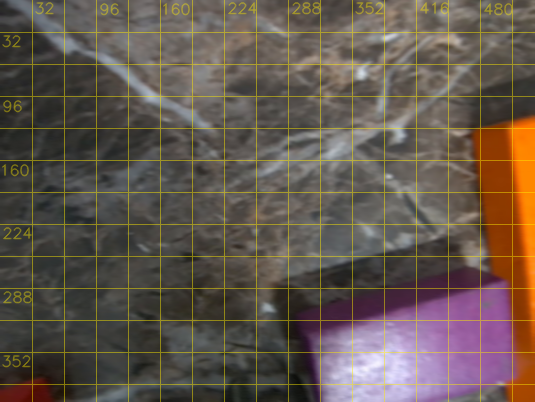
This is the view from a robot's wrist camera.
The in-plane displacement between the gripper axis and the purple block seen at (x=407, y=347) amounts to 4.0 centimeters right and 1.8 centimeters up.
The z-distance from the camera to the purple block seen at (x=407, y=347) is 8.6 centimeters.
